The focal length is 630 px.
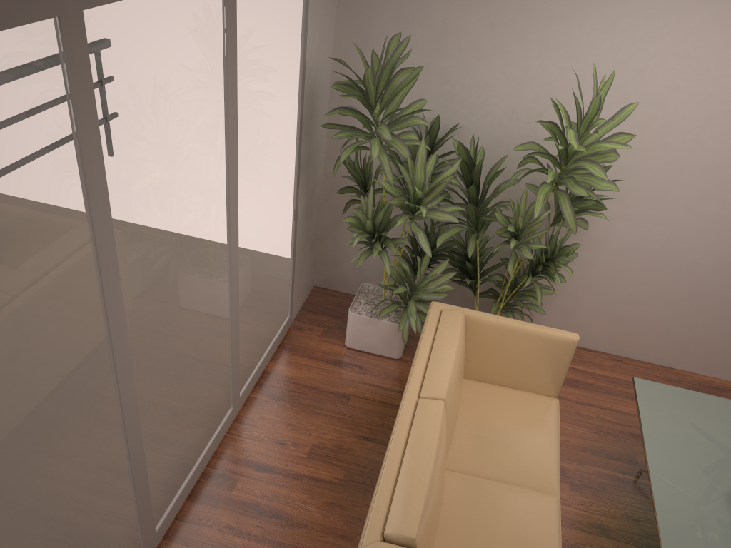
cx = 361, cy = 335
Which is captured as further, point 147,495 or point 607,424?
point 607,424

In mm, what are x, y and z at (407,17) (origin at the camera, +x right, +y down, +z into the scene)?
(285, -1947, 3859)

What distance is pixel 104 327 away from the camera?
215 centimetres

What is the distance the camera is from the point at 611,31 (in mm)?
3641

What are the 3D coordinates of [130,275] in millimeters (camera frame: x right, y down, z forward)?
(-819, -211, 2237)

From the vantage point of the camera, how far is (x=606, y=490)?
371 cm

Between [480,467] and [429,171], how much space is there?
1.68m

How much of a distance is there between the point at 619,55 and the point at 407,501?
2.94 m

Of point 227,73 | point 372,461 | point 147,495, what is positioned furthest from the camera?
point 372,461

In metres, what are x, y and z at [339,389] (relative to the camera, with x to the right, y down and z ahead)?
(-0.14, 0.36, 4.16)

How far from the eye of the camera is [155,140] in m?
2.19

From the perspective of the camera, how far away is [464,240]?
4603 mm

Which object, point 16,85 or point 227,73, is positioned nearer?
point 16,85

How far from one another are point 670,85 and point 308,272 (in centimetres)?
269

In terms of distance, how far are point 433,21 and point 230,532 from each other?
3182mm

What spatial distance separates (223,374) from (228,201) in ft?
3.26

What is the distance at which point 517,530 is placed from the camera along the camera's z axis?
2.89m

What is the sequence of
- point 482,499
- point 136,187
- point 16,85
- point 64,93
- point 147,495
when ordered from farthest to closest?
point 482,499 > point 147,495 > point 136,187 > point 64,93 > point 16,85

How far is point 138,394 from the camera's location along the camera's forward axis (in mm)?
2516

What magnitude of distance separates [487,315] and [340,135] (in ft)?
4.29

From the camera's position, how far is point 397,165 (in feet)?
13.7

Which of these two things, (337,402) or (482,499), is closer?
(482,499)

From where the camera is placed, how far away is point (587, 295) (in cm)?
461
